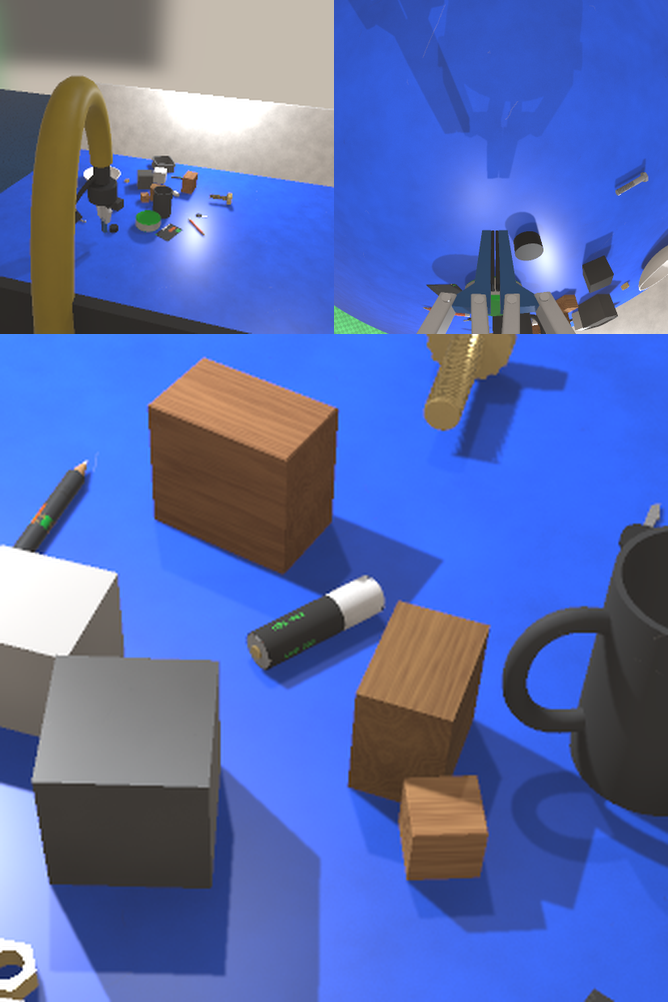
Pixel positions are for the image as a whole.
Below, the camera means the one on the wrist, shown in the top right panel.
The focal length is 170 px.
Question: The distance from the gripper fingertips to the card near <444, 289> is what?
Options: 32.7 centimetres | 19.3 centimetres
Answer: 19.3 centimetres

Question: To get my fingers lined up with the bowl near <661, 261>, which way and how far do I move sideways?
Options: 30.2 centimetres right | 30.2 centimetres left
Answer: 30.2 centimetres right

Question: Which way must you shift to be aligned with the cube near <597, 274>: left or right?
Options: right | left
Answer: right

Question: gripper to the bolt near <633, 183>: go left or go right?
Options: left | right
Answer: right

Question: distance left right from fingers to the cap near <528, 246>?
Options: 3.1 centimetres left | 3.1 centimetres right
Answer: 3.1 centimetres right

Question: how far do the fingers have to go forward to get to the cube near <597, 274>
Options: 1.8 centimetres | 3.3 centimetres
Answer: 1.8 centimetres

